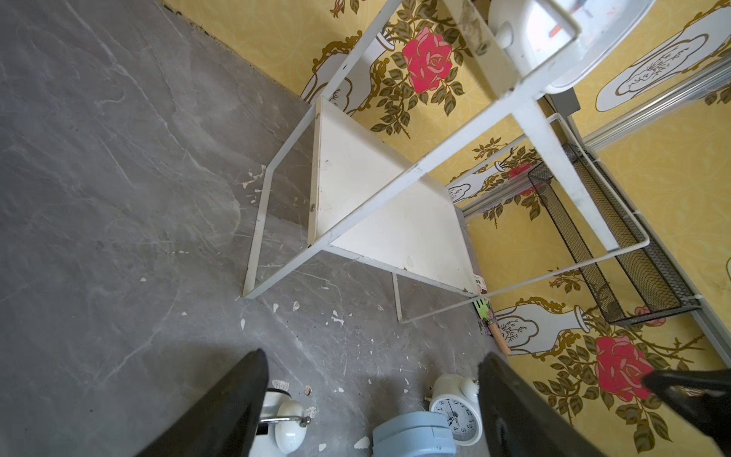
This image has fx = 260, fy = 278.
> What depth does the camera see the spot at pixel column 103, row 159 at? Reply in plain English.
27.5 centimeters from the camera.
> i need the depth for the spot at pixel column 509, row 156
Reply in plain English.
Looks like 82.8 centimeters.
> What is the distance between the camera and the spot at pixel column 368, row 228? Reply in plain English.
Depth: 27.4 centimeters.
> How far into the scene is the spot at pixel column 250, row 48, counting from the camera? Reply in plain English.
It's roughly 51.3 centimeters from the lens.
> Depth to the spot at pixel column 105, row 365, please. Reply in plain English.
Close to 21.4 centimeters.
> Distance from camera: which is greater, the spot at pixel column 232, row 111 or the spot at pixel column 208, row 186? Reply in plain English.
The farther one is the spot at pixel column 232, row 111.
